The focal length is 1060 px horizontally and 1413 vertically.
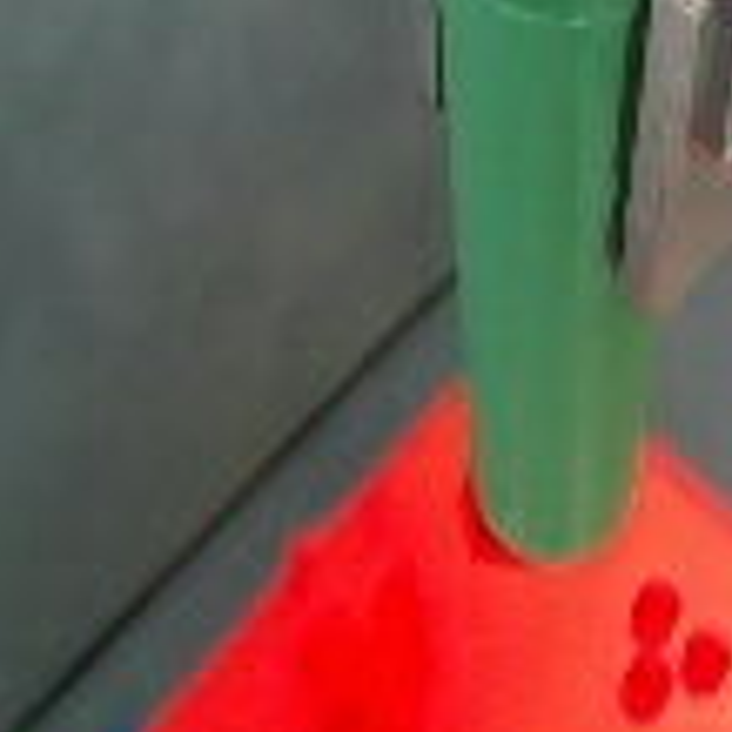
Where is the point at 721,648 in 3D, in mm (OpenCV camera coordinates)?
(114, 68, 328)

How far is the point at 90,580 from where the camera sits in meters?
0.408

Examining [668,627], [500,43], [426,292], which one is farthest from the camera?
[426,292]

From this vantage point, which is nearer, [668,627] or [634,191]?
[634,191]

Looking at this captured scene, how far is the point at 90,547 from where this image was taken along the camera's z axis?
409 mm

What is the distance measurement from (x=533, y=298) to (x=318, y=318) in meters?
0.302

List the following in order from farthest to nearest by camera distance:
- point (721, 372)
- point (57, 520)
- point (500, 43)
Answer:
point (721, 372), point (57, 520), point (500, 43)

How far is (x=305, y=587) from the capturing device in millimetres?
299

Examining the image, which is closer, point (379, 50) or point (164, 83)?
point (164, 83)

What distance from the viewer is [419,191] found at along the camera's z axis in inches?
18.40

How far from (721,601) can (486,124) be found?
0.237 metres

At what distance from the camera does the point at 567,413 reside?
164 mm

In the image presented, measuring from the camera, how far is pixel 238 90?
0.433m

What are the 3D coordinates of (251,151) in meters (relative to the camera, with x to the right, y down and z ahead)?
(-0.045, -0.065, 0.435)

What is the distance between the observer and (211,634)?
409 mm

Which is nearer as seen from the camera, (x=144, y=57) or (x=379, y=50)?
(x=144, y=57)

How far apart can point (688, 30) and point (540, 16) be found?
1.8 cm

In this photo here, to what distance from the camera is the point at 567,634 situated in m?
0.335

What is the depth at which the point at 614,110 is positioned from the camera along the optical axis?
125 mm

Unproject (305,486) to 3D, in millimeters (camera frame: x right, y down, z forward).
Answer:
(-24, 37, 437)

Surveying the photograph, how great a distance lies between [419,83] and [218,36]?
9.1cm

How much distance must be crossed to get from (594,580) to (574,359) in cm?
19.9

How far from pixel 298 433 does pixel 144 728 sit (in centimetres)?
10.7
